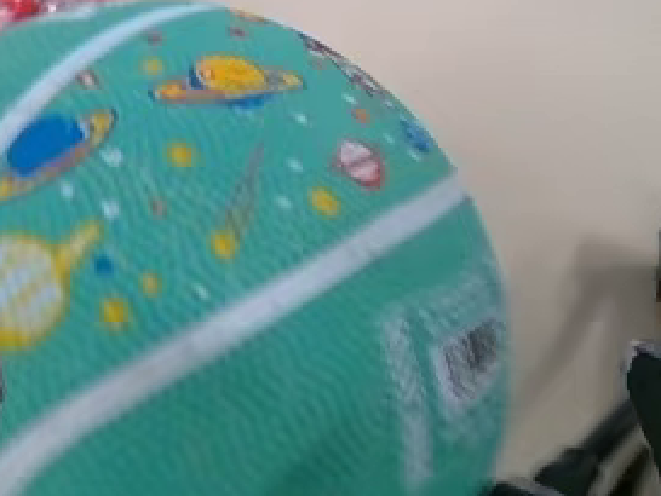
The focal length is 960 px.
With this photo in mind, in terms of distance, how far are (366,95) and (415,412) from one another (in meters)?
0.060

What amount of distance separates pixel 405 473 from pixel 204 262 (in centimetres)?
4.6

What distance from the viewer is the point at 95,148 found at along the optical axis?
0.488 feet

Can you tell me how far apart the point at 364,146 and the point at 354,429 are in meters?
0.048

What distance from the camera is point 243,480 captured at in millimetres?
140

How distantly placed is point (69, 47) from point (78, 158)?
2.8 centimetres

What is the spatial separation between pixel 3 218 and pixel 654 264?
0.302 m

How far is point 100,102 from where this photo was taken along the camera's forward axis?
0.507 feet

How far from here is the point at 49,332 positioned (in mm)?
137

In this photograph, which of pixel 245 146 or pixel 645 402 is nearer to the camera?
pixel 645 402

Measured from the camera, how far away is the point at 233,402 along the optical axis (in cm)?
13.9

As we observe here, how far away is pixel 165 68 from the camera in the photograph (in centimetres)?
16.3

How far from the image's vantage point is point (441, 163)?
17.7 cm

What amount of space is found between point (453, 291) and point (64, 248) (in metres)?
0.064

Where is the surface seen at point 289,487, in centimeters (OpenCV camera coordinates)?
(-0.6, 3.6, 14.2)

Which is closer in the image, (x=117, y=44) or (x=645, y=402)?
(x=645, y=402)

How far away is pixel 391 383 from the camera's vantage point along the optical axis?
0.149 m

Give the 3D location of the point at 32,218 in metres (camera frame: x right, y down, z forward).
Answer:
(-0.046, -0.004, 0.142)

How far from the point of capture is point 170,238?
5.61 inches

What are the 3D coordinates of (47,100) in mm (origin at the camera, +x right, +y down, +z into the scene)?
(-47, -25, 155)
